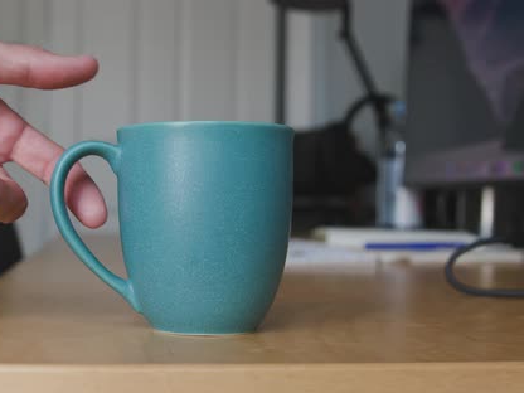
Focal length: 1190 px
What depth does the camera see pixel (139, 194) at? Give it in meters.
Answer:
About 0.583 meters
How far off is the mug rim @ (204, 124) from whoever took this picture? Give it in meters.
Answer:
About 0.565 meters
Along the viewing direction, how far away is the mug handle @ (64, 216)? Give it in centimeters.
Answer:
About 59.5 centimeters
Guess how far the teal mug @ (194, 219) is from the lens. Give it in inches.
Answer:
About 22.4 inches
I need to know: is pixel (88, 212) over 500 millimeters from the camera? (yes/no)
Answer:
Yes
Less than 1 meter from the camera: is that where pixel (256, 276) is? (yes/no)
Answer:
Yes
